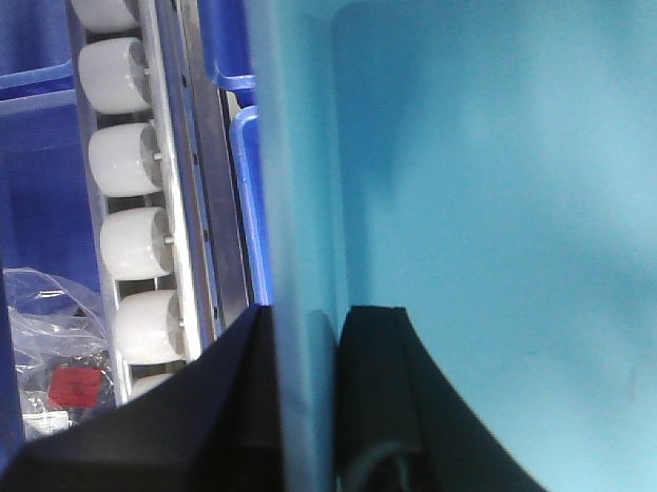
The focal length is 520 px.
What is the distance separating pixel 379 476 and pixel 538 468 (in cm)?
12.5

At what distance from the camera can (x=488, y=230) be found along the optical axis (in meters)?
0.148

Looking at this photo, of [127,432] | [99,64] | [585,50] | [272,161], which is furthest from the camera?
[99,64]

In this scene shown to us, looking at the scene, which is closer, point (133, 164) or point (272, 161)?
point (272, 161)

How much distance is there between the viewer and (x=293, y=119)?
106 mm

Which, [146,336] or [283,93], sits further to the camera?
[146,336]

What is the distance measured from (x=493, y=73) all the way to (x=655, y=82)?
51mm

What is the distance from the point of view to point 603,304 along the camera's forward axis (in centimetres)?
15.5

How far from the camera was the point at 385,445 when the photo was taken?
72mm

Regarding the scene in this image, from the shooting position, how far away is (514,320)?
0.501 feet

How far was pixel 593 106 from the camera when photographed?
145 mm

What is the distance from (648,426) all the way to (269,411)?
0.150 m

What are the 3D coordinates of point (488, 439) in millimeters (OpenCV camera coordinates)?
(22, 27, 74)

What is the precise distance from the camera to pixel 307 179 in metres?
0.116

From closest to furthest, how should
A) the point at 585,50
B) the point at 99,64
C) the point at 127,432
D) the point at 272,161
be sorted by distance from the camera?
the point at 127,432, the point at 272,161, the point at 585,50, the point at 99,64

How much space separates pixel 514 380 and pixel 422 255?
4.6cm

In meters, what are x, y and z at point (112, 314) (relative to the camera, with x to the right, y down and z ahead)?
(-0.091, 0.029, 0.219)

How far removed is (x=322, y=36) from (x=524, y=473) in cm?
12.9

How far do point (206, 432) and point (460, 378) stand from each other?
123 millimetres

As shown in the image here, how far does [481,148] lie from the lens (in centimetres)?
14.6

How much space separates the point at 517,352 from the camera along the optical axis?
0.507 feet

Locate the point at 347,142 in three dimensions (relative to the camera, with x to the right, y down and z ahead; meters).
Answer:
(0.006, -0.032, 0.161)

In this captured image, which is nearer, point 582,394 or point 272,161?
point 272,161
